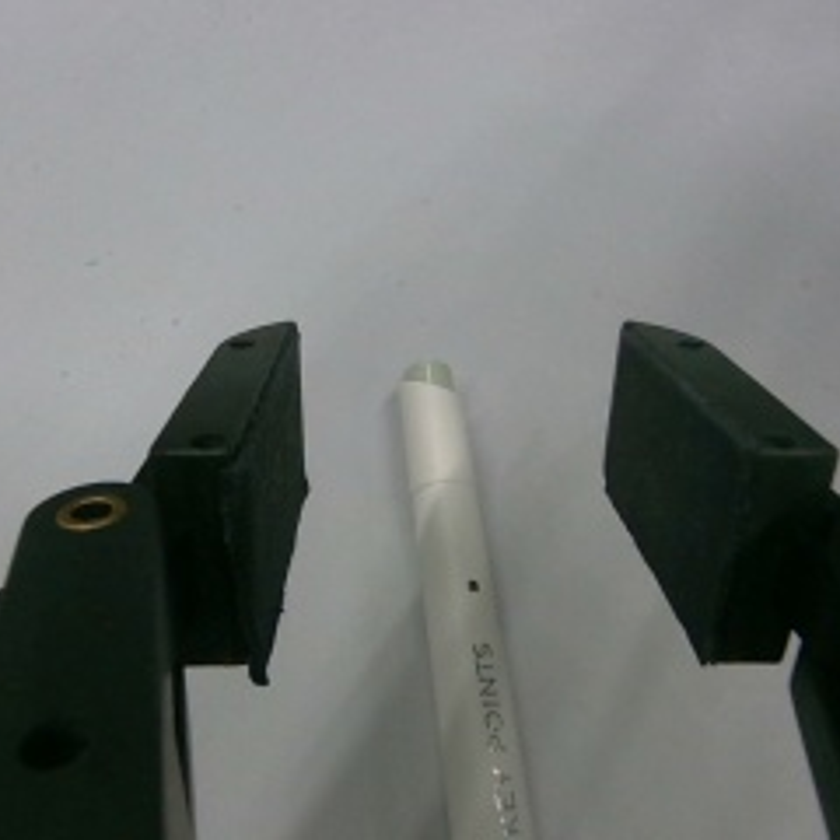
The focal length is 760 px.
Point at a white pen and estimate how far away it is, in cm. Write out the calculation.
Position in the image: (456, 579)
Edges: (424, 608), (493, 599)
Span in pixels = sqrt((493 - 424)^2 + (608 - 599)^2) = 70 px
Real span: about 1.2 cm
Distance = focal length * real span / span in pixels = 760 * 1.2 / 70 = 13.0 cm
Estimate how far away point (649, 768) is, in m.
0.126
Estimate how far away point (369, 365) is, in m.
0.167
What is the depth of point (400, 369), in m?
0.166
